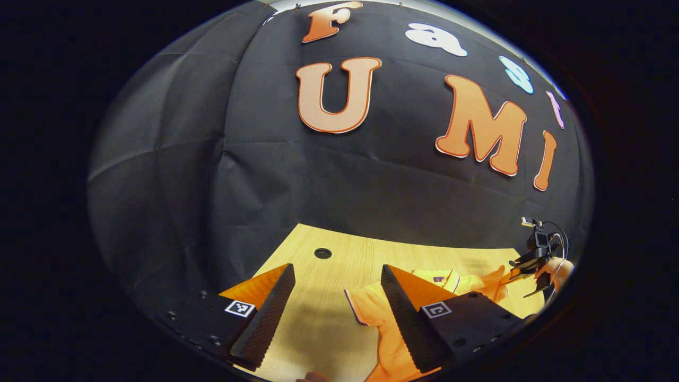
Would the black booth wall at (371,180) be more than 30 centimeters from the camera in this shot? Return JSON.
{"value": true}
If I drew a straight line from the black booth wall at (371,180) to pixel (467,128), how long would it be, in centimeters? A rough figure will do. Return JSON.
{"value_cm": 37}
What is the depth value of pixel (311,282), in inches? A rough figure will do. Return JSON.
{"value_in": 15}
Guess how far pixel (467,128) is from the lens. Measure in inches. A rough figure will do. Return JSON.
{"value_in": 15}
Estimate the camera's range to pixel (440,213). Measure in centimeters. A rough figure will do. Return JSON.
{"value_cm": 53}
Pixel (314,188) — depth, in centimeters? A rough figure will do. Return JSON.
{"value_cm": 58}
